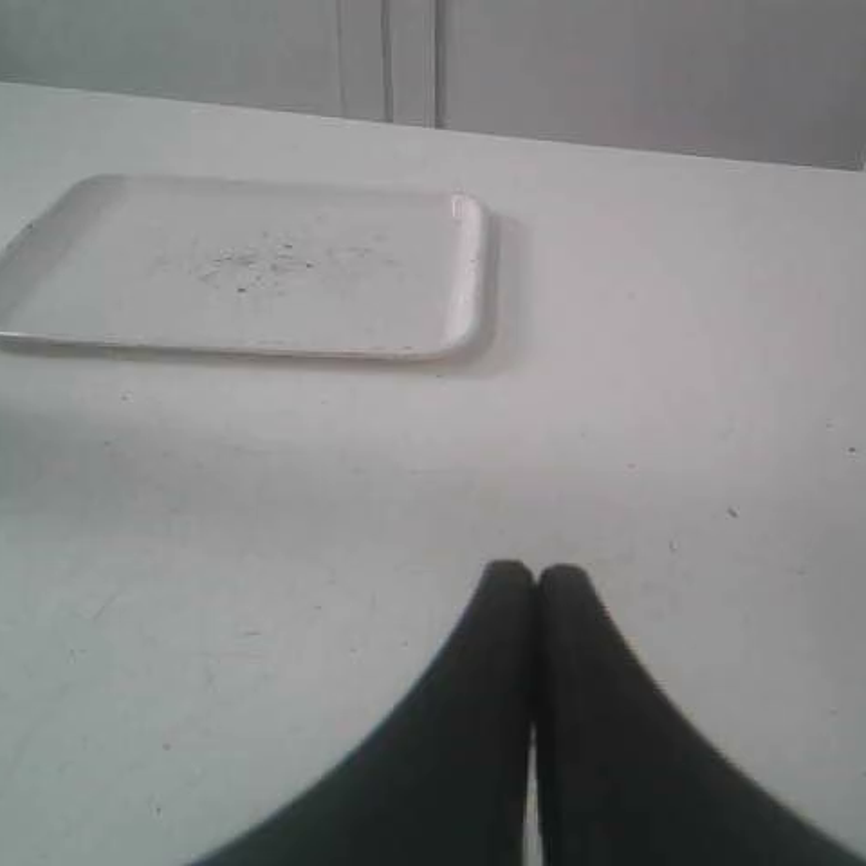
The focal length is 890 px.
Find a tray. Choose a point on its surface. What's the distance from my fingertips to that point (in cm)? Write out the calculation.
Where the fingertips would meet: at (531, 631), depth ≈ 12.0 cm
Tray: at (143, 262), depth ≈ 49.8 cm
Ahead = object depth - fingertip depth = 49.8 - 12.0 = 37.8 cm
Right of the fingertips ≈ -21.7 cm
Down from the fingertips ≈ -10.6 cm
Straight-line distance = √(ahead² + right² + down²) = √(37.8² + (-21.7)² + (-10.6)²) = 44.9 cm
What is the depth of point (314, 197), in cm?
57.9
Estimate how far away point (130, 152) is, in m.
0.63
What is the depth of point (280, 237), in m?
0.54
